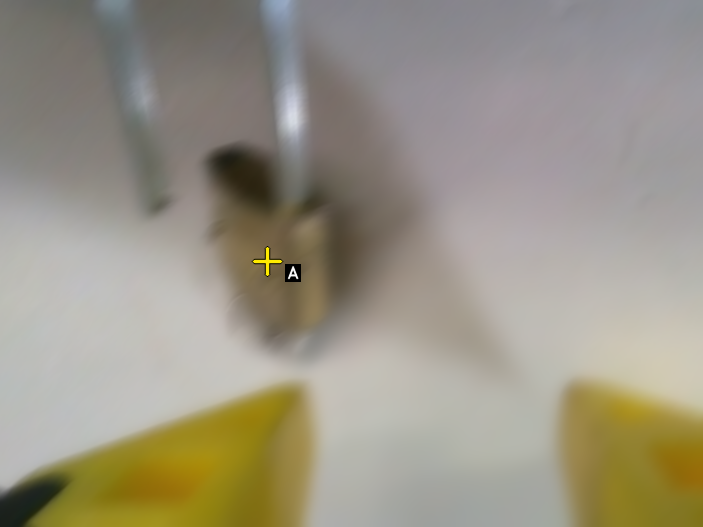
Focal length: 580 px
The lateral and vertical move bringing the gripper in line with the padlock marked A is 2.9 centimetres to the left and 1.8 centimetres up.
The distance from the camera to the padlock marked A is 10.1 centimetres.
